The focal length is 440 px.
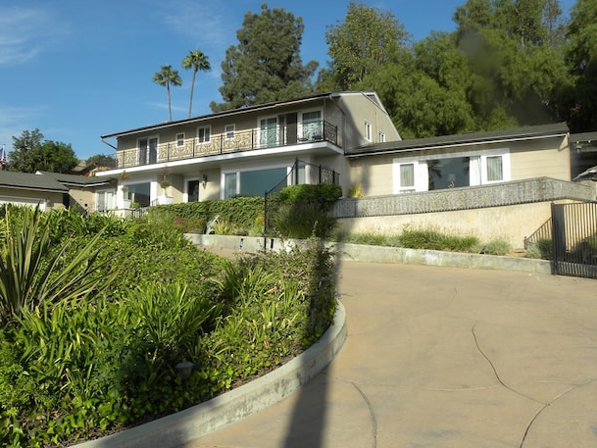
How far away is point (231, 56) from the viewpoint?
172 ft

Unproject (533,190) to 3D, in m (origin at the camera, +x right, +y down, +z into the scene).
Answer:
(7.26, -1.03, 13.71)

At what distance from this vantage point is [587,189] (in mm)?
15882

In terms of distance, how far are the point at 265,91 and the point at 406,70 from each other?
791 inches

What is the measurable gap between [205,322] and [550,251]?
10021 millimetres

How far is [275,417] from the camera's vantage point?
13.0 feet

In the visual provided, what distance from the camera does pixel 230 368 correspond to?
420cm

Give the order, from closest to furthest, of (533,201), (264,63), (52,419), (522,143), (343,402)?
1. (52,419)
2. (343,402)
3. (533,201)
4. (522,143)
5. (264,63)

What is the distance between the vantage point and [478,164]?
19426 mm

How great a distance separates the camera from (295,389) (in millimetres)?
4479

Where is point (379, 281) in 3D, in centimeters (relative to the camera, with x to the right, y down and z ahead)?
(182, 130, 993)

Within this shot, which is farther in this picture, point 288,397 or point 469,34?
point 469,34

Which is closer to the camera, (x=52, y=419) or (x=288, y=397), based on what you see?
(x=52, y=419)

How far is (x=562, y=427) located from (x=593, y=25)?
1209 inches

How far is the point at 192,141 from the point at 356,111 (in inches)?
405

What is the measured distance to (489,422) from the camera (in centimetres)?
380

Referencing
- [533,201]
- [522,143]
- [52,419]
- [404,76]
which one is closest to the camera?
[52,419]

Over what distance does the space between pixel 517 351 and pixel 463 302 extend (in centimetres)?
247

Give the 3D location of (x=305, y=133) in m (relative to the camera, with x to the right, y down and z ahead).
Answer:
(0.35, -4.61, 22.68)

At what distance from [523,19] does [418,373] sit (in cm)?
4135

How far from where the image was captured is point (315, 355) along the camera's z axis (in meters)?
4.86

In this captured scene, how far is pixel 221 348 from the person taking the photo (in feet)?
14.2

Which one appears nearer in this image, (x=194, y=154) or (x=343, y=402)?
(x=343, y=402)
